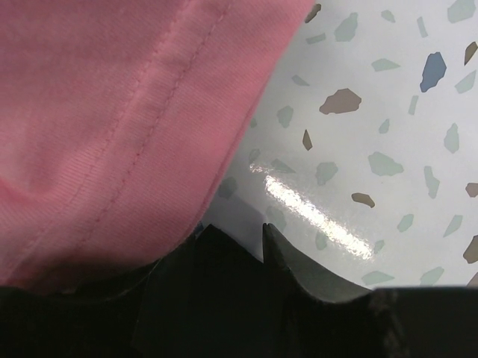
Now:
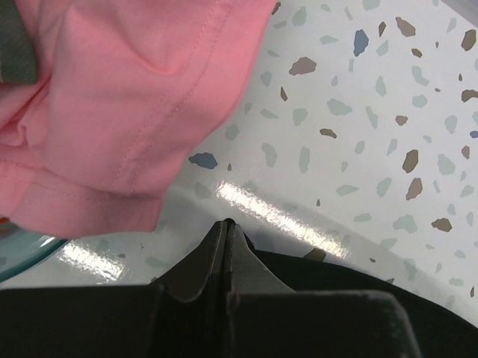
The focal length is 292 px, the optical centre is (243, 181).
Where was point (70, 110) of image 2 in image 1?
out of view
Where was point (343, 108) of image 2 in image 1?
[390, 166]
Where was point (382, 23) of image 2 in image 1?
[473, 44]
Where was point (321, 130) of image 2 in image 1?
[354, 195]
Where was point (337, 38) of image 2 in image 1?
[398, 63]
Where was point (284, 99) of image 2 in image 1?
[308, 148]
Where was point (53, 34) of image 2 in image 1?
out of view
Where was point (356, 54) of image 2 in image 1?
[424, 89]
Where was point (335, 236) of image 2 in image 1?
hidden
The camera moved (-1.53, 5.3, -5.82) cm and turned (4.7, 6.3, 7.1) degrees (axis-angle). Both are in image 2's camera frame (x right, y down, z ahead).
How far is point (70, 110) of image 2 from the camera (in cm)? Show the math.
Match in image 1: out of view, so can't triangulate
Depth ≈ 10.6 cm
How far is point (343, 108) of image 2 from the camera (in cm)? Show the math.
Match in image 1: (390, 166)
Lens distortion: small
Corrected for the turn = (390, 166) rotated by (-4.7, -6.3, -7.1) degrees = (350, 175)
Parallax in y = 175 − 108 = 67 px
Pixels from centre = 175 − 181 = -6 px
Depth = (focal length × move down − pixels from centre × move ahead) / parallax = (292 × 5.3 − (-6) × (-5.82)) / 67 = (1547.6 − 34.92) / 67 = 1512.68 / 67 = 22.6 cm
